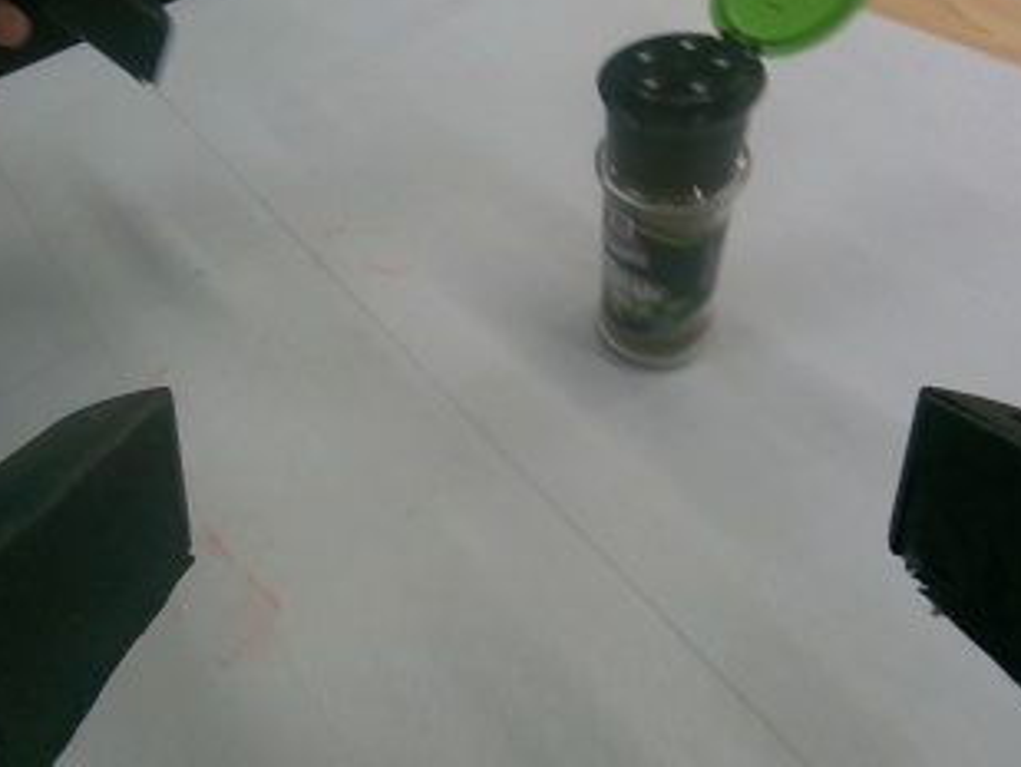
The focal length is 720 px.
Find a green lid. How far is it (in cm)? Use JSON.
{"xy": [778, 11], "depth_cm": 18.4}
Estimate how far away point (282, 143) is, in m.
0.359
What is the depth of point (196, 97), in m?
0.392
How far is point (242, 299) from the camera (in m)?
0.299
